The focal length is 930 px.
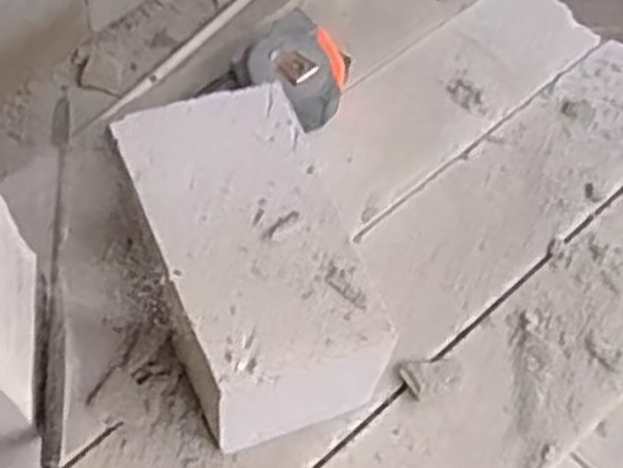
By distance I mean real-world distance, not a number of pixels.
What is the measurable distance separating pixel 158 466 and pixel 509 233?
0.297 m

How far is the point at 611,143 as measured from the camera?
0.731 metres

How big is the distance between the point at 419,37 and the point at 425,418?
32.3cm

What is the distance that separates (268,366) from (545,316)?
0.234 metres

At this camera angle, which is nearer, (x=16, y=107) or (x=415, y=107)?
(x=415, y=107)

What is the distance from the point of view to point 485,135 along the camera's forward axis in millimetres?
722

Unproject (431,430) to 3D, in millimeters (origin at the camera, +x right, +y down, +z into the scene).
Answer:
(76, 125, 594)

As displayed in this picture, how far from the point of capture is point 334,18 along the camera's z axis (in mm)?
762

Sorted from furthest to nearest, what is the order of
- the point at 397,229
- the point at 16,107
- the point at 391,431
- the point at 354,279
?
the point at 16,107 → the point at 397,229 → the point at 391,431 → the point at 354,279

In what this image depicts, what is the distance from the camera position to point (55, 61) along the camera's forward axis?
1.666m

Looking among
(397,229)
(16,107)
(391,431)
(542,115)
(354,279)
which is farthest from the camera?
(16,107)

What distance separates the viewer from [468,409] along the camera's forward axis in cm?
60.3

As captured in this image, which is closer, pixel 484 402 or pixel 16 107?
pixel 484 402

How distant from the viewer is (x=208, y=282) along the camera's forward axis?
1.698ft

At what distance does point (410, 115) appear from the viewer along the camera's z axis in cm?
72.3

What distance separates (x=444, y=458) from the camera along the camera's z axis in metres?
0.585

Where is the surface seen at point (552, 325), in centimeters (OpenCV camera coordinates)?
(16.3, 6.2, 64.1)

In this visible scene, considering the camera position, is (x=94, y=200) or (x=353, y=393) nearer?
(x=353, y=393)

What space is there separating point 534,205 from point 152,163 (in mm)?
294

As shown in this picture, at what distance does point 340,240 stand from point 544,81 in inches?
11.78

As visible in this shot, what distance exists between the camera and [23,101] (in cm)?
166.2

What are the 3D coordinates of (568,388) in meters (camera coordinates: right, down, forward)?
(0.167, 0.101, 0.616)

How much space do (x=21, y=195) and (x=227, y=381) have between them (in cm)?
24.8
